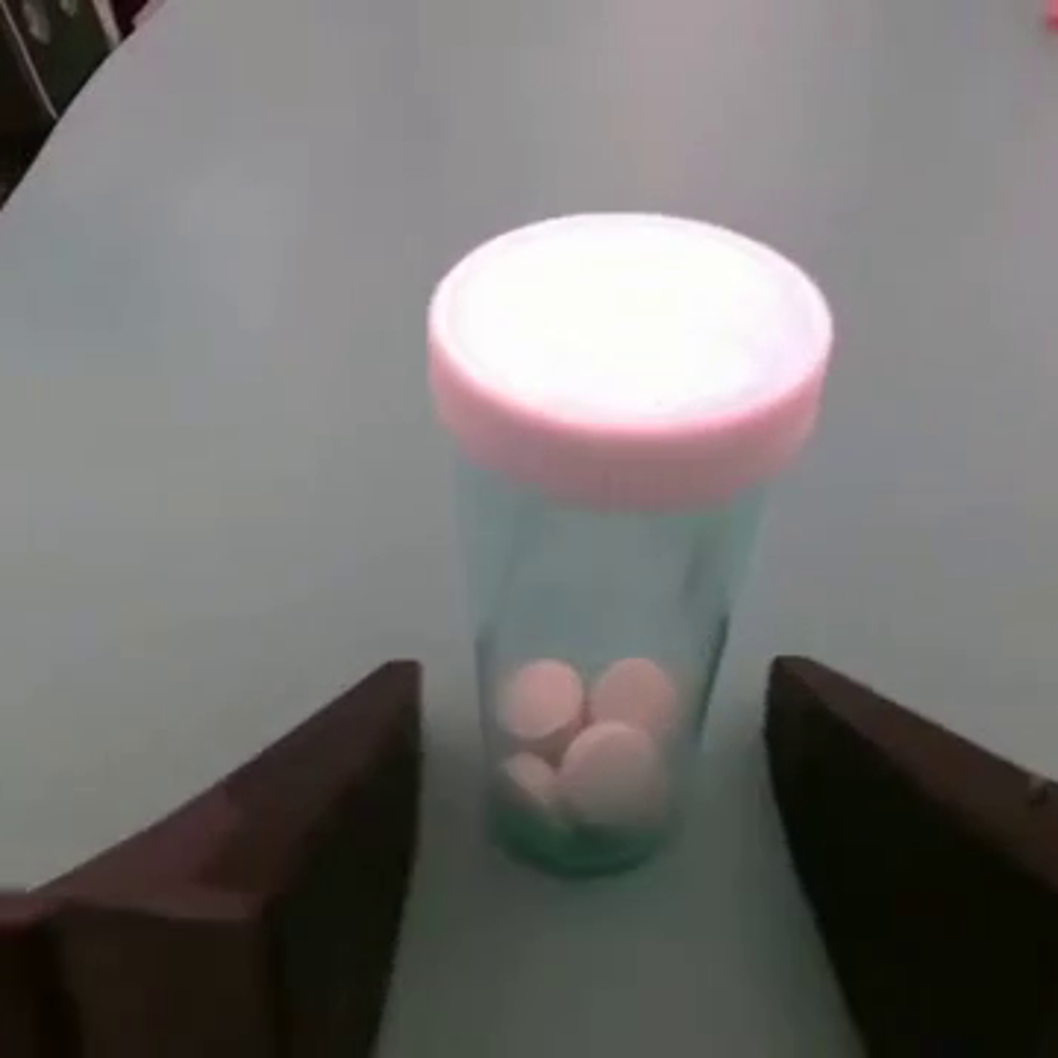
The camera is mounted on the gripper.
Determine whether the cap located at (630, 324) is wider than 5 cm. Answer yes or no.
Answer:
no
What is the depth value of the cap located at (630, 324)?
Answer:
71 mm
